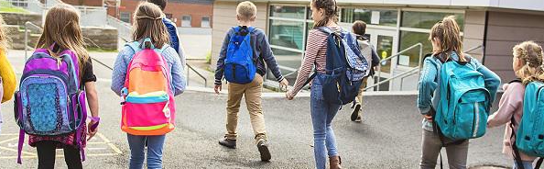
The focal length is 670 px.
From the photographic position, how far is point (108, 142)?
7330mm

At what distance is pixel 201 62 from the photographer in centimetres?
3124

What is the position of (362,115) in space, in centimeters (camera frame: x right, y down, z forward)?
(138, 47, 1022)

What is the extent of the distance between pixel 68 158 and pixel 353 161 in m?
3.47

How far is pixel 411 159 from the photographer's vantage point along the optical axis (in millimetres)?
7391

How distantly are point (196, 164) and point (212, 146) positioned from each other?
35.8 inches

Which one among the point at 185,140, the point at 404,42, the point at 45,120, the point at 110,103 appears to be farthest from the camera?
the point at 404,42

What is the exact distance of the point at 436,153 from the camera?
4.81 metres

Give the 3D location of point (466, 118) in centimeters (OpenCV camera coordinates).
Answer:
(132, 23, 451)

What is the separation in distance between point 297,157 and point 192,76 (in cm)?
1869

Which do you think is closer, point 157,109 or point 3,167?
point 157,109

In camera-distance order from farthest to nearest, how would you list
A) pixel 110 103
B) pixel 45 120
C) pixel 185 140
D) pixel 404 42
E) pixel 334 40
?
pixel 404 42 → pixel 110 103 → pixel 185 140 → pixel 334 40 → pixel 45 120

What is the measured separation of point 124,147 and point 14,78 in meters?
2.53

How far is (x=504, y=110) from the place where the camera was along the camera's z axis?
4821mm

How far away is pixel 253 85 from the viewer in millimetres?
6926

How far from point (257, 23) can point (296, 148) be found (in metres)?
15.5

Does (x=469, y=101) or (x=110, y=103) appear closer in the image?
(x=469, y=101)

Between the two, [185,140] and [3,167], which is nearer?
[3,167]

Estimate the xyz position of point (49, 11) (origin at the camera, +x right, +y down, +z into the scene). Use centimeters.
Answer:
(-143, -47, 434)

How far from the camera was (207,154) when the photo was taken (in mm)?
6976

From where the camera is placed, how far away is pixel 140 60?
4.43 metres

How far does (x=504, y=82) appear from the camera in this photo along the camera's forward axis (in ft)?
49.2

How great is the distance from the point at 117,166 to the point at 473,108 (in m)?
3.36
